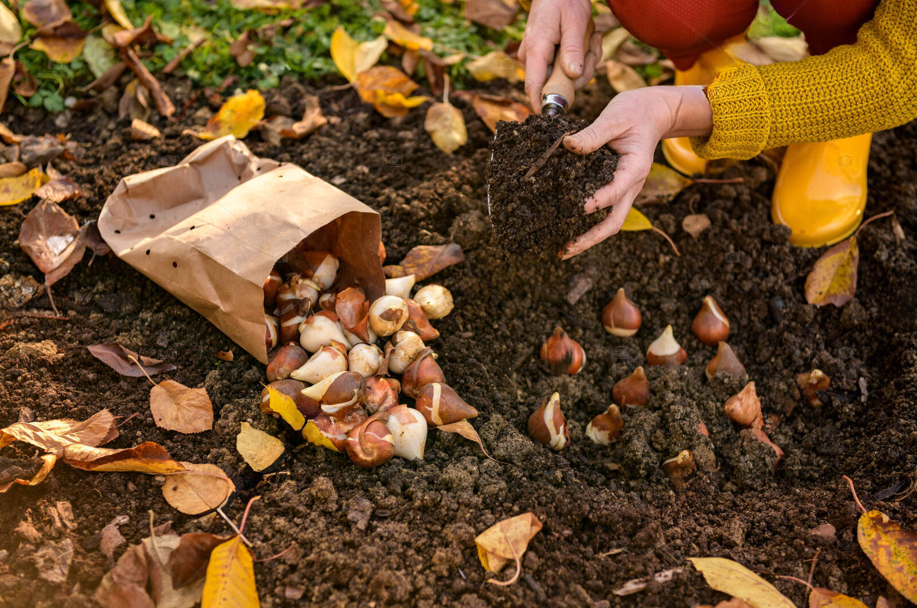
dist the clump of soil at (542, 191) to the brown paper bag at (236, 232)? About 26.5cm
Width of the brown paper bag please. About 17.3cm
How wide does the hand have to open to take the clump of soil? About 10.7cm
